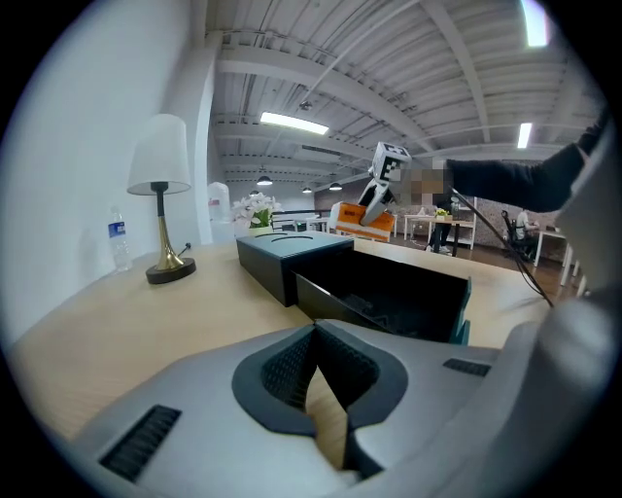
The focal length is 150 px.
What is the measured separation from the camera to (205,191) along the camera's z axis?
111.9cm

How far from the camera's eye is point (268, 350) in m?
0.067

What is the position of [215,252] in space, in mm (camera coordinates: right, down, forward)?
(-366, 20, 495)

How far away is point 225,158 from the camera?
3319 mm

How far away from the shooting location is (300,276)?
158 mm

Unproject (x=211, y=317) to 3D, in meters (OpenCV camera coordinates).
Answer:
(-0.131, 0.092, 0.159)

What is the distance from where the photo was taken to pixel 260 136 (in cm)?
251.5

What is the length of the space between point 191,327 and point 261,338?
0.449 feet

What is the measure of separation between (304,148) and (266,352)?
14.050 ft

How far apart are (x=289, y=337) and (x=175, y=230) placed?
1158 mm

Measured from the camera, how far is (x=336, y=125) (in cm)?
259.1

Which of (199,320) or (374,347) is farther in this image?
(199,320)

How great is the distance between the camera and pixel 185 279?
0.266 metres

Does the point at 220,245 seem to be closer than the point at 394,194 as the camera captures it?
No

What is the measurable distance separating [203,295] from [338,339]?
24.3cm

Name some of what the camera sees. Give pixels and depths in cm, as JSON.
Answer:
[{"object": "open drawer", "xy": [389, 292], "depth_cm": 19.9}]

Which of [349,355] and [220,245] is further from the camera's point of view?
[220,245]

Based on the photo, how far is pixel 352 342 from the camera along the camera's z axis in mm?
71
